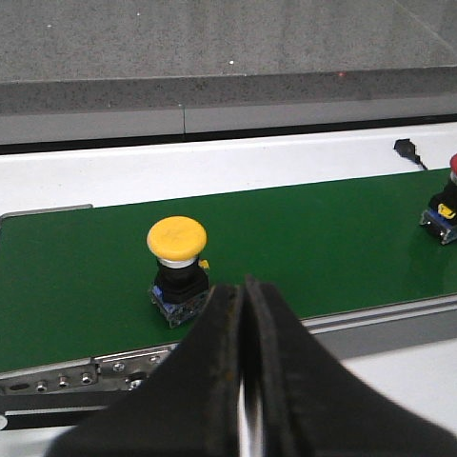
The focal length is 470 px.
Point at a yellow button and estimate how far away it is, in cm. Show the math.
Position in the image: (177, 238)
Opposite edges: (147, 238), (206, 238)
Size in the image = 206 - 147 = 59 px
Actual size ≈ 3.7 cm
Distance from the camera = focal length · actual size / size in the image = 470 · 3.7 / 59 = 29.5 cm
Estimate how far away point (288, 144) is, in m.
0.62
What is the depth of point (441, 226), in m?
0.40
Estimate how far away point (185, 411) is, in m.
0.06
